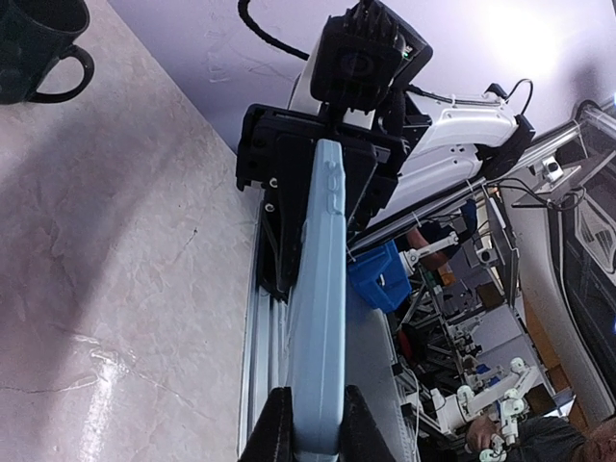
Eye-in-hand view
**Question:** How far into the scene is the spot at pixel [227, 327], counting from the camera? No need to be exact.
**Answer:** 336mm.

**Question:** what depth is the spot at pixel [104, 158] at
No need to be exact.
**Answer:** 277mm.

**Question:** Compared with the spot at pixel [462, 42], is the spot at pixel [559, 222] farther from the camera? (Y/N)
**Answer:** Y.

**Question:** distance from camera to the spot at pixel [23, 338]? No need to be exact.
**Answer:** 144mm.

**Question:** Checking: how far is the spot at pixel [352, 159] from my camera right now? No need to be exact.
**Answer:** 182mm.

**Question:** Let me know the depth of the spot at pixel [361, 251]. No need to be exact.
**Answer:** 803mm.

